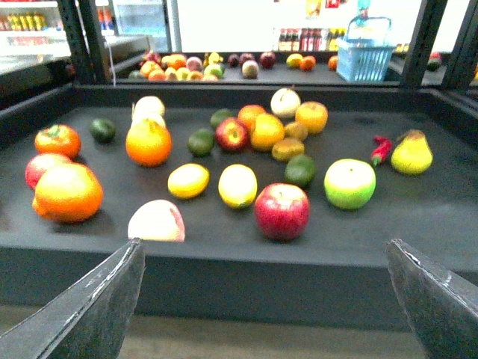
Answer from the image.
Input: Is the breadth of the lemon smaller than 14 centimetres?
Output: Yes.
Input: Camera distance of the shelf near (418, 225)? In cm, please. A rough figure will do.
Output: 49
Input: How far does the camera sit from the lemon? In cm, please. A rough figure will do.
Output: 50
